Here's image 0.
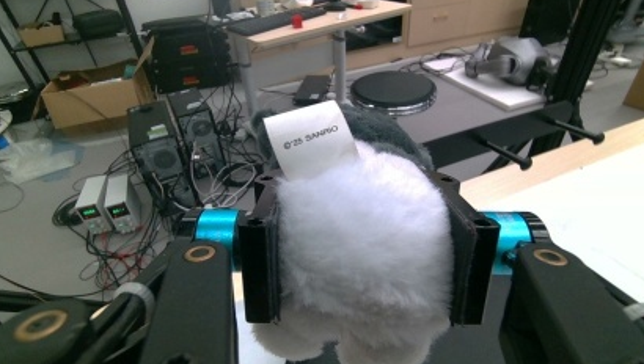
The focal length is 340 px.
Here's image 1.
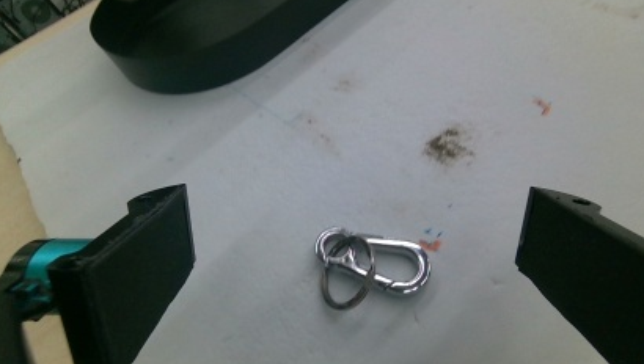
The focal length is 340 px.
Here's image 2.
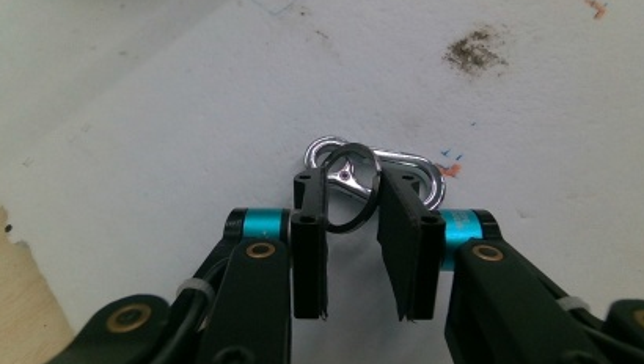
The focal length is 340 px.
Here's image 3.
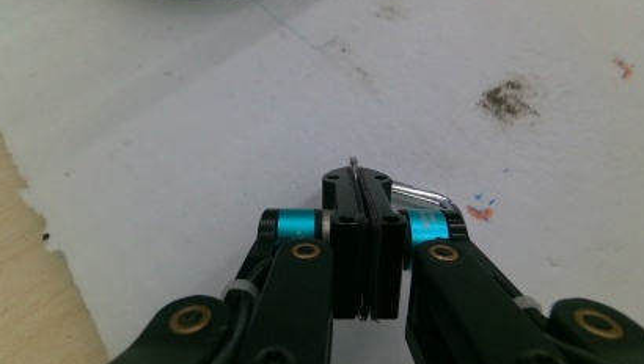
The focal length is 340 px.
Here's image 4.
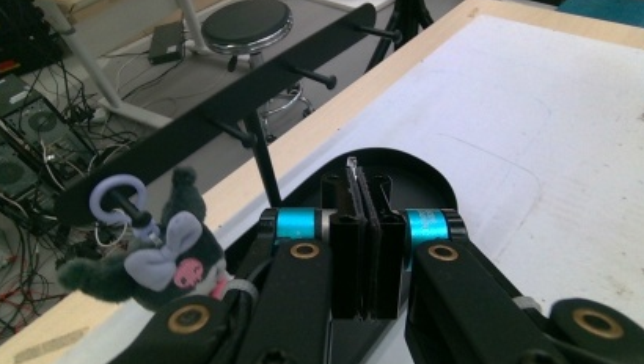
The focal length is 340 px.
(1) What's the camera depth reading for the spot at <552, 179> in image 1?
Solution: around 15 cm
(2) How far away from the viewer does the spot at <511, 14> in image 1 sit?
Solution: around 22 cm
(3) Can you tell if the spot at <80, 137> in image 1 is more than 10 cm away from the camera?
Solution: yes
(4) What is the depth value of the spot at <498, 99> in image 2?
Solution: around 13 cm
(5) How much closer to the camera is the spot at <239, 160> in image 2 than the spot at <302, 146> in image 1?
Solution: 6 cm
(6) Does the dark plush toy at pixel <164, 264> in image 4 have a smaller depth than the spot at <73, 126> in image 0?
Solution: yes
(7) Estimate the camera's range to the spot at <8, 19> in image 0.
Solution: around 219 cm
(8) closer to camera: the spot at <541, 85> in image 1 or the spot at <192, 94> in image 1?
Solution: the spot at <541, 85> in image 1
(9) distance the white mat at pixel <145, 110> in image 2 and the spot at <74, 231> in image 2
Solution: around 6 cm
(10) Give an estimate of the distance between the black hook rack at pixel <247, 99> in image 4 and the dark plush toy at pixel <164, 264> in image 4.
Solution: around 11 cm
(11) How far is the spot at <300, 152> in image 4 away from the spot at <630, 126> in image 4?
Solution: around 40 cm
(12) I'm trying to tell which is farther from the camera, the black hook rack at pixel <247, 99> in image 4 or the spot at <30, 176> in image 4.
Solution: the spot at <30, 176> in image 4
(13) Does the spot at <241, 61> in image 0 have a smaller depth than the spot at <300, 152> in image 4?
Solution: no
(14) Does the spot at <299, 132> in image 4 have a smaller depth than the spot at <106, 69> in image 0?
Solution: yes
